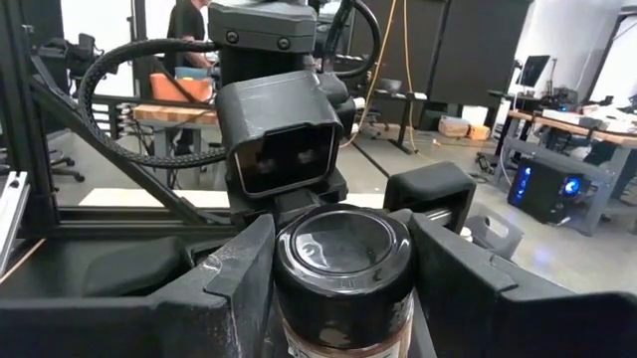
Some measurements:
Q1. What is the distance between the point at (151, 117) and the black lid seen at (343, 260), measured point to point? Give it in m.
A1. 1.55 metres

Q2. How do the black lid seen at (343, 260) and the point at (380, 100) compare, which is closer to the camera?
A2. The black lid seen at (343, 260)

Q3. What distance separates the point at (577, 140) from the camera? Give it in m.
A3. 3.19 metres

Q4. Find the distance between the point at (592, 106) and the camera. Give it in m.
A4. 3.06 metres

